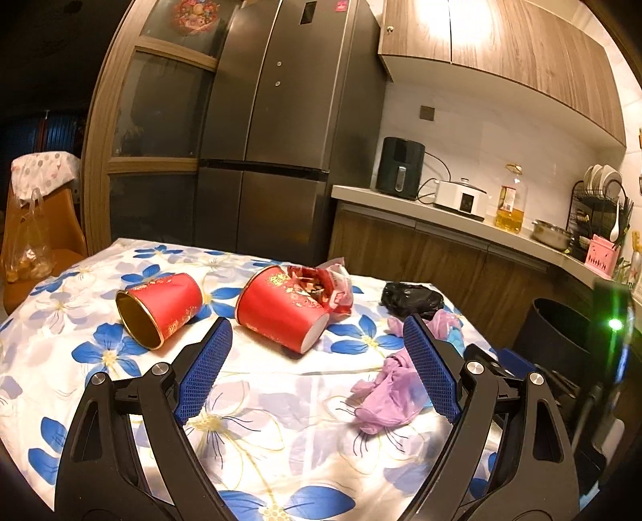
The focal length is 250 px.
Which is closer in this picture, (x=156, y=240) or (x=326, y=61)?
(x=326, y=61)

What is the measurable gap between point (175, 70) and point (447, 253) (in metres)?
1.488

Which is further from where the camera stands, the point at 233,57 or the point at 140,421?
the point at 233,57

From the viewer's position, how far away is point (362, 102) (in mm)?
944

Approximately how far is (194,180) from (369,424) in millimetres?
1348

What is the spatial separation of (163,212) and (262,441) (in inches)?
48.99

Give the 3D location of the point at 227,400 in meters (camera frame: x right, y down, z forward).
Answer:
(-0.076, 0.121, 0.168)

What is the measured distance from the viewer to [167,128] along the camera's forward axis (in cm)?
92.9

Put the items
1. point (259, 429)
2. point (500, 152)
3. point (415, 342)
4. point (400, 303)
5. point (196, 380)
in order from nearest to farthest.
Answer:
point (196, 380) < point (415, 342) < point (259, 429) < point (400, 303) < point (500, 152)

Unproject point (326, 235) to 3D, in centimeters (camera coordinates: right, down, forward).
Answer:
(3.5, -8.3, 100.5)

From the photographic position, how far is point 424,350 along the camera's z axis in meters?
0.089

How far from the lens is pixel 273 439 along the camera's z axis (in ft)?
0.467

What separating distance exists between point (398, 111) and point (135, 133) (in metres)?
1.418

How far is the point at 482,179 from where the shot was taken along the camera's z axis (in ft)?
3.617

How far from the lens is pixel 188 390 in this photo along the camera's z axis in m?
0.065

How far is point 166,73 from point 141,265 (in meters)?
1.075

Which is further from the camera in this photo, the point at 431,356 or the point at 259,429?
the point at 259,429

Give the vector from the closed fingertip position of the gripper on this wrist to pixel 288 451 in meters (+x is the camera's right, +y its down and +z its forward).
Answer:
(-0.021, 0.108, 0.004)

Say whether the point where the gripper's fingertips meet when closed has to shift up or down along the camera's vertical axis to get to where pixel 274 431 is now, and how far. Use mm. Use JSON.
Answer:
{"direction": "down", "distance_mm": 100}

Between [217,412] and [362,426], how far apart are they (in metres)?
0.116

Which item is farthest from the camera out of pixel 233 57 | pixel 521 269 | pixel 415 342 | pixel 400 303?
pixel 233 57

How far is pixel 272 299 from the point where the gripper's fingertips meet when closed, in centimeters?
11.9

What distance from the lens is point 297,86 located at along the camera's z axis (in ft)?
2.495

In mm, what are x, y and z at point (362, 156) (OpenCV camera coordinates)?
(219, -496, 1143)

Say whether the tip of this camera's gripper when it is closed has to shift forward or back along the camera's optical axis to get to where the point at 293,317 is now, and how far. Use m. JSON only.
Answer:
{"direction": "forward", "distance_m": 0.099}

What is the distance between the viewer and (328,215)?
96.3 cm

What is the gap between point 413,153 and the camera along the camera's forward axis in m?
1.071
